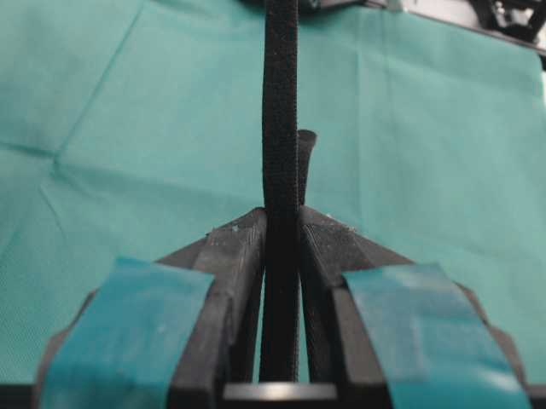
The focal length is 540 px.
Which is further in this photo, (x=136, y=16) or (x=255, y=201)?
(x=136, y=16)

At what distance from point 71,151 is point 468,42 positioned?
49.2 cm

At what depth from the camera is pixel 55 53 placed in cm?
46.7

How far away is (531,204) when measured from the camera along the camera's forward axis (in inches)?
18.59

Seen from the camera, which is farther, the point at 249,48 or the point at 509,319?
the point at 249,48

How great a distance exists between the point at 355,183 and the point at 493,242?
0.385 feet

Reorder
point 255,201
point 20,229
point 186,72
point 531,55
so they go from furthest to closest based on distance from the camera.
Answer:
point 531,55
point 186,72
point 255,201
point 20,229

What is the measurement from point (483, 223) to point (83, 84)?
346 mm

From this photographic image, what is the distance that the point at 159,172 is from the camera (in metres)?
0.398

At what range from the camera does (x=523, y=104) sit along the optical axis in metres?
0.590

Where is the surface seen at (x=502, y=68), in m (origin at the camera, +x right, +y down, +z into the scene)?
(0.279, -0.154, 0.633)

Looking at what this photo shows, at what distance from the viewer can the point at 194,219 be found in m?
0.376

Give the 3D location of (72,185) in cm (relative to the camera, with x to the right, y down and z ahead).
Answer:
(-13.2, -1.0, 37.1)

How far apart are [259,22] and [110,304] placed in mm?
540

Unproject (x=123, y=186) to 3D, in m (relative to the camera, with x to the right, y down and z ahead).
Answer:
(-0.099, -0.010, 0.381)

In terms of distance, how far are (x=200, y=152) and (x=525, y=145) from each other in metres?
0.327

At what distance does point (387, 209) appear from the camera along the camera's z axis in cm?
42.6

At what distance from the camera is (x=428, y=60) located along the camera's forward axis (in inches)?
23.78

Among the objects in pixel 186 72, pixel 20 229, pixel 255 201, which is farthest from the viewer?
pixel 186 72

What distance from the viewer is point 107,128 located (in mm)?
418

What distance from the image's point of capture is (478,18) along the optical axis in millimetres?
724

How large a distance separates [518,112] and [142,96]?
1.284 feet

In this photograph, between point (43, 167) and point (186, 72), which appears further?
point (186, 72)
